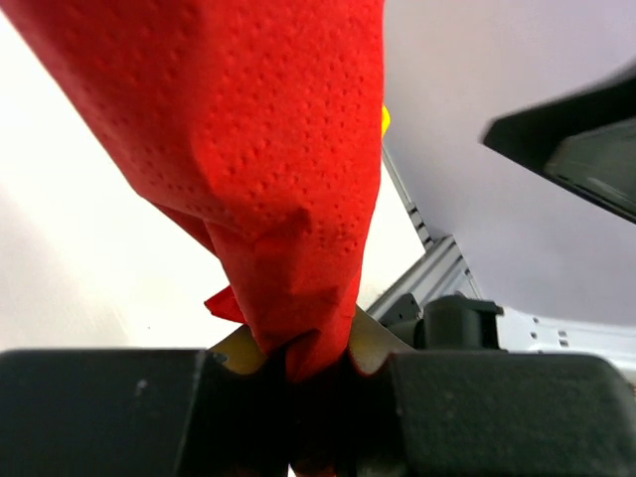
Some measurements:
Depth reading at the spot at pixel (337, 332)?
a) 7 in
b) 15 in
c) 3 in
c) 3 in
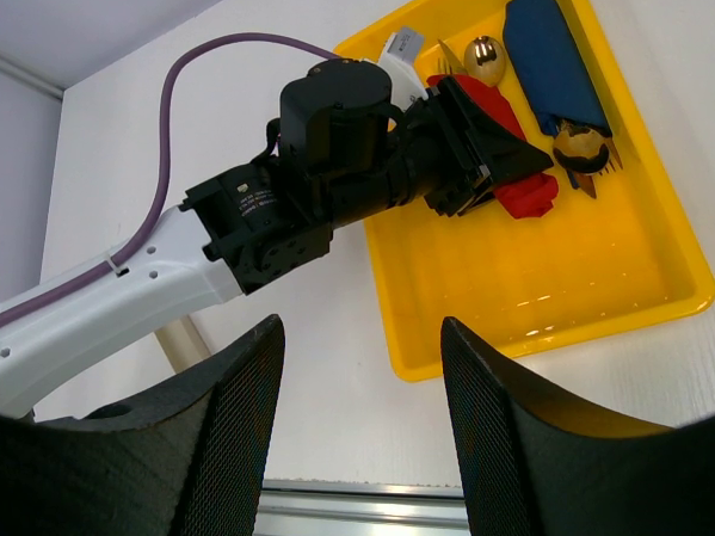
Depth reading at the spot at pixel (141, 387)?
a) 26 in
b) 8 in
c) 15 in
a) 26 in
